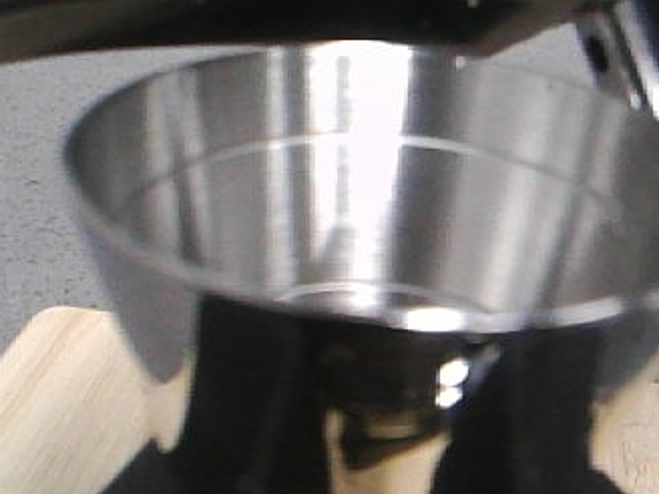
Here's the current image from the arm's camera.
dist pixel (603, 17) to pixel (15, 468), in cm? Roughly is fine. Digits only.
23

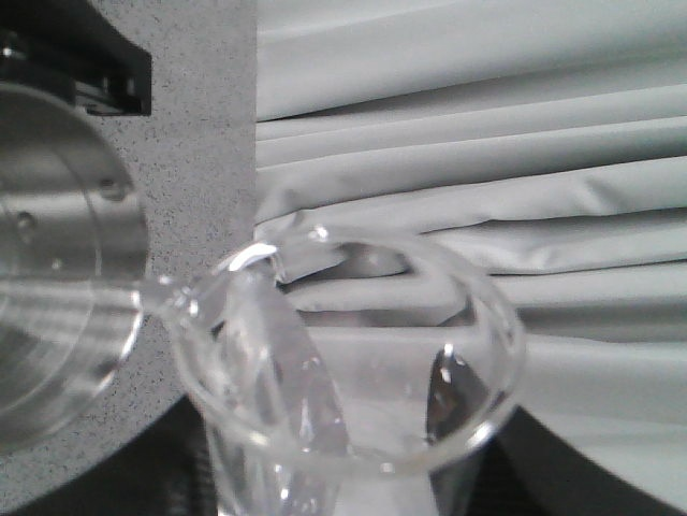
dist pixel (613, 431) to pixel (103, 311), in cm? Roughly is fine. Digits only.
53

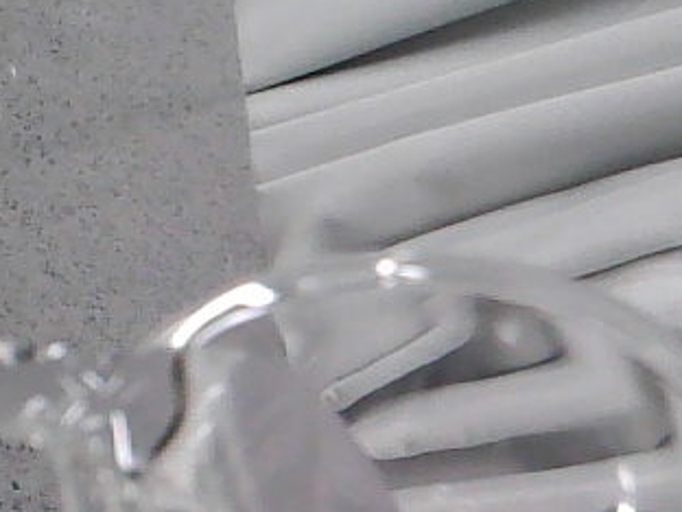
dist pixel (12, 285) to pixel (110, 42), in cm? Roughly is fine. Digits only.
14

